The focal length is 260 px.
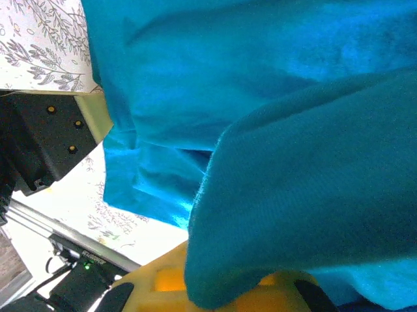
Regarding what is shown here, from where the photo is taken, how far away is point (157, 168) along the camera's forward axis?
203mm

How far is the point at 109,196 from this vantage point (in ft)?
0.830

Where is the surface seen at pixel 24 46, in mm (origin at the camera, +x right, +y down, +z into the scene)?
(-162, -95, 219)

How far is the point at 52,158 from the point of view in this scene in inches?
6.45

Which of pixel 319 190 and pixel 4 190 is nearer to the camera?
pixel 319 190

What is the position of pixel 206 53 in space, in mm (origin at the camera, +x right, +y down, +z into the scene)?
(-2, -57, 140)

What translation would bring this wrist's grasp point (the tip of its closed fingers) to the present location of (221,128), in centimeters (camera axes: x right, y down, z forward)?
(0.6, -5.2, 6.6)

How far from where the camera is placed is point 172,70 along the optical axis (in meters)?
0.152

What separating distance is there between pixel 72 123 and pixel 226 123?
0.330ft

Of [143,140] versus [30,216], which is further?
[30,216]

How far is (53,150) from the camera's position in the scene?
6.42 inches

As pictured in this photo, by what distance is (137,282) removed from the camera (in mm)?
63

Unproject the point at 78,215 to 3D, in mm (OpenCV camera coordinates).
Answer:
(-180, 83, 345)

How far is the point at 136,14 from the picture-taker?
0.496ft

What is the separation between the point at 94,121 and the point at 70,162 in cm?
3.2

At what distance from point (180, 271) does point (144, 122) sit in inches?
4.95

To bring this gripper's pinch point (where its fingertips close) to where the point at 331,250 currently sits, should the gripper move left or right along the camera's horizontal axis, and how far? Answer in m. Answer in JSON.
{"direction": "right", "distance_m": 0.026}

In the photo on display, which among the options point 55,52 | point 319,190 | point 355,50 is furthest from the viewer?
point 55,52

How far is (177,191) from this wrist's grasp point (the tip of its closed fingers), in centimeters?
11.4

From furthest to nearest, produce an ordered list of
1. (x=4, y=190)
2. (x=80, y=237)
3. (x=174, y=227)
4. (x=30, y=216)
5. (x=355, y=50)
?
(x=30, y=216)
(x=80, y=237)
(x=174, y=227)
(x=4, y=190)
(x=355, y=50)

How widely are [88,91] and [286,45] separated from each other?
164 mm

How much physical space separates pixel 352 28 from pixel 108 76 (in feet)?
0.509

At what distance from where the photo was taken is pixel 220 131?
6.30 inches

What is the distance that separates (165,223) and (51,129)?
0.469ft

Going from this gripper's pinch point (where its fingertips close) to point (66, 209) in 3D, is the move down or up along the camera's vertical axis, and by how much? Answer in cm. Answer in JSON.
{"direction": "down", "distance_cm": 4.0}

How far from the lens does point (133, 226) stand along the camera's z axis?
29.2 cm

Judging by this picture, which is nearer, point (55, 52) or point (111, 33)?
point (111, 33)
